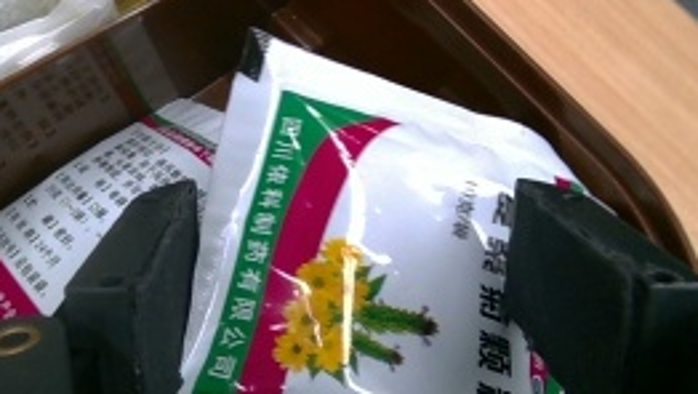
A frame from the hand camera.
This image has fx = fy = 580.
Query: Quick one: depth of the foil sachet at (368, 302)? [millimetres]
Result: Around 98 mm.
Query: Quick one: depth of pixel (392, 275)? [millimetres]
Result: Around 100 mm.
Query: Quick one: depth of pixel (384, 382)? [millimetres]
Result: Around 95 mm.
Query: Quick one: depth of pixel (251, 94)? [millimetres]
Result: Around 96 mm.
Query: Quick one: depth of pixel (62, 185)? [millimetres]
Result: Around 122 mm.
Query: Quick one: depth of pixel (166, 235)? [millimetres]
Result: Around 75 mm.
